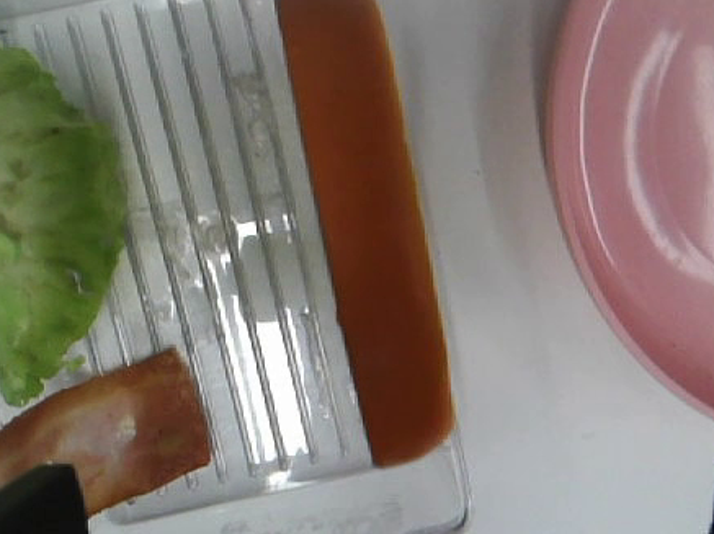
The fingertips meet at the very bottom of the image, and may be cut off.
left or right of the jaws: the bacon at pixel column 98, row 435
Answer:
left
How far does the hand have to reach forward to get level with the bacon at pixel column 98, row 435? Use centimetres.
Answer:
approx. 14.0 cm
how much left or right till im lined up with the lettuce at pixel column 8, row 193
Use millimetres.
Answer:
left 115 mm
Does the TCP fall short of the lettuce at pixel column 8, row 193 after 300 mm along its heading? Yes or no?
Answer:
no
